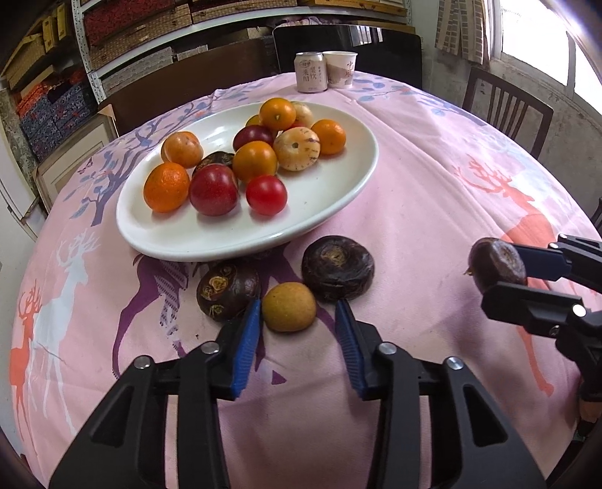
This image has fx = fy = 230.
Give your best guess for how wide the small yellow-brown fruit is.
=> I'd put it at 2.8 cm.
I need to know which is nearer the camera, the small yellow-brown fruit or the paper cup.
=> The small yellow-brown fruit is closer to the camera.
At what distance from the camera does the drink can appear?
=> Close to 36.1 cm.
